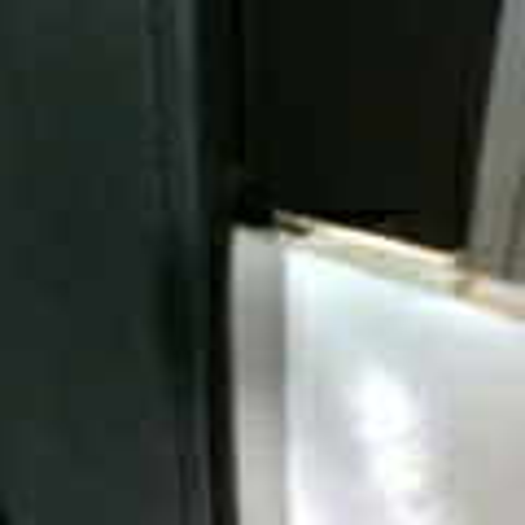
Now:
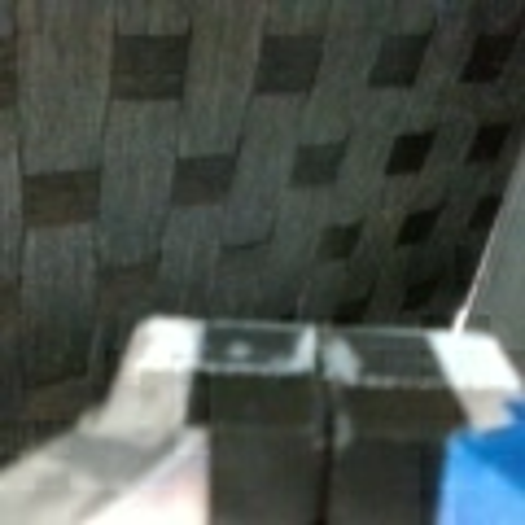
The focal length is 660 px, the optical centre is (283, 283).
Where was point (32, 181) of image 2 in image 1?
out of view
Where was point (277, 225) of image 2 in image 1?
out of view
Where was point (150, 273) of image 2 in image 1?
out of view
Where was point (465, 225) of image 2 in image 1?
[196, 263]
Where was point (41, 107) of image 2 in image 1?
out of view
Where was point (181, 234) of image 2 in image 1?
out of view
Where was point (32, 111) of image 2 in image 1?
out of view
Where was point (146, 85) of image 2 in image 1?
out of view
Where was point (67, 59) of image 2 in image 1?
out of view
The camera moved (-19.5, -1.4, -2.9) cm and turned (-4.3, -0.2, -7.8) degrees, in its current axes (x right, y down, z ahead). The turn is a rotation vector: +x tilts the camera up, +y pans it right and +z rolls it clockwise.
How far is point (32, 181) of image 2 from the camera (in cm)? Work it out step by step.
Match in image 1: out of view, so can't triangulate
Estimated depth ≈ 29.5 cm
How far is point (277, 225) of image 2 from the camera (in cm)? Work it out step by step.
Match in image 1: out of view, so can't triangulate
Estimated depth ≈ 39.5 cm
